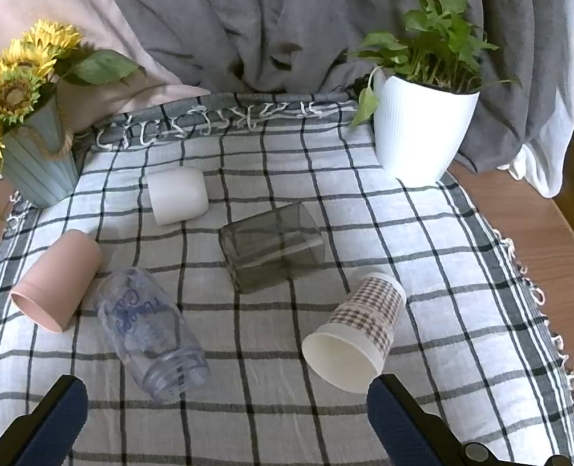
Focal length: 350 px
**what depth is the spot at column 353, row 214 at
Measure in millimeters.**
About 423 mm.

**what depth is the spot at column 350, row 267 at
Measure in millimeters.**
About 372 mm.

**what depth is the spot at column 443, row 55 at
Measure in millimeters.**
About 352 mm.

